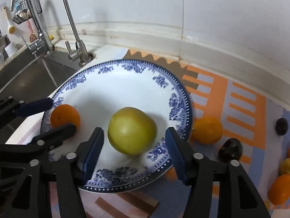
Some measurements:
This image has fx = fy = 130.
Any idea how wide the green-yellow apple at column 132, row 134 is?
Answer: 4.6 centimeters
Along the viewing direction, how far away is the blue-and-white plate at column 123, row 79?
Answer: About 22.2 centimeters from the camera.
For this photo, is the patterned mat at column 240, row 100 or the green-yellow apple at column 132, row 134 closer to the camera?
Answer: It's the green-yellow apple.
